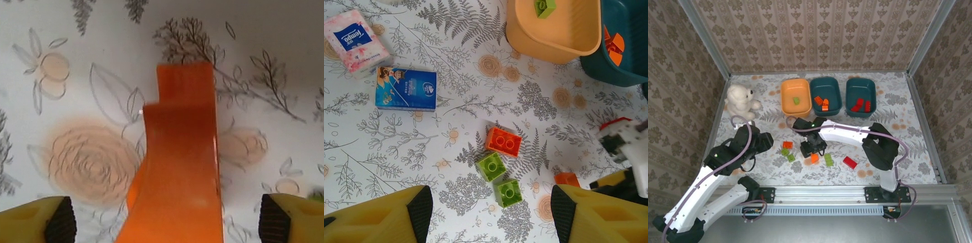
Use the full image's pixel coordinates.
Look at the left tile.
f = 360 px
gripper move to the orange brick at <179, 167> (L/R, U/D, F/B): right by 3 mm, up by 7 mm, forward by 9 mm
